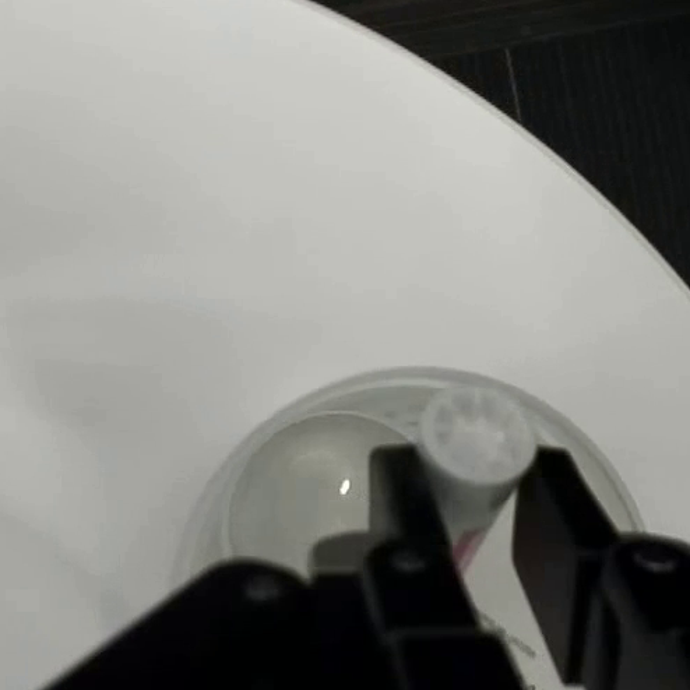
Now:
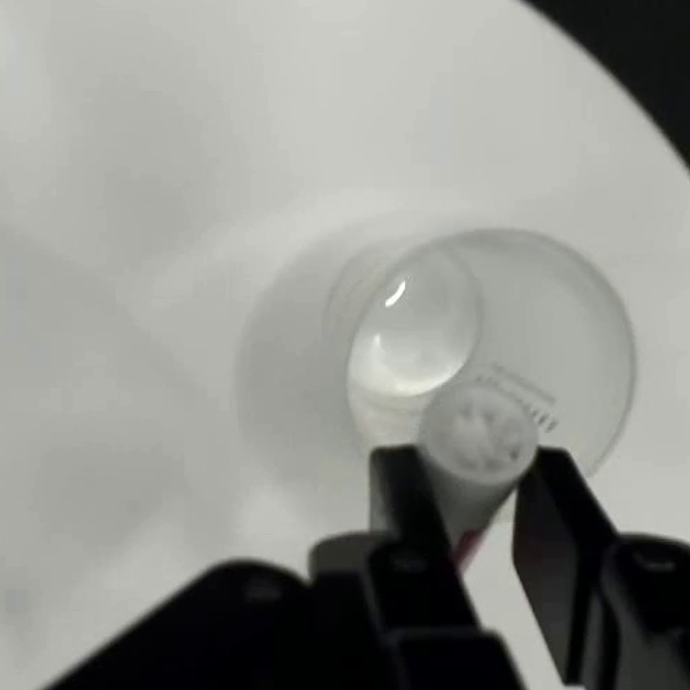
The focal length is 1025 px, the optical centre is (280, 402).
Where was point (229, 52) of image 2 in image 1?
[109, 156]
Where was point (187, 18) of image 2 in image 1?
[55, 111]
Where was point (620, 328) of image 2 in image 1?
hidden
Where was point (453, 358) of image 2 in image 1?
hidden
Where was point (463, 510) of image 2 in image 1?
on the gripper
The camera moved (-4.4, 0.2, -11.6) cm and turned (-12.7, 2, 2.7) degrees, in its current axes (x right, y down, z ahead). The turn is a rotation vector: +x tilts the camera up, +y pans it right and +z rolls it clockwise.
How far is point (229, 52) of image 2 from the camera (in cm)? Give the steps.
Same point in image 1: (109, 156)
Lens distortion: small
Corrected for the turn = (109, 156) rotated by (12.7, -2, -2.7) degrees = (38, -95)
Disparity in x = 38 - 229 = -191 px
Pixels from centre = 38 - 280 = -242 px
Depth = (focal length * move right - pixels from centre * move ahead) / disparity = (1025 * (-4.4) - (-242) * (-11.6)) / (-191) = (-4510 - 2807.2) / (-191) = -7317.2 / (-191) = 38.3 cm
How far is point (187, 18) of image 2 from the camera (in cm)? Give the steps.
Same point in image 1: (55, 111)
Lens distortion: small
Corrected for the turn = (55, 111) rotated by (12.7, -2, -2.7) degrees = (-27, -146)
Disparity in x = -27 - 187 = -214 px
Pixels from centre = -27 - 280 = -307 px
Depth = (focal length * move right - pixels from centre * move ahead) / disparity = (1025 * (-4.4) - (-307) * (-11.6)) / (-214) = (-4510 - 3561.2) / (-214) = -8071.2 / (-214) = 37.7 cm
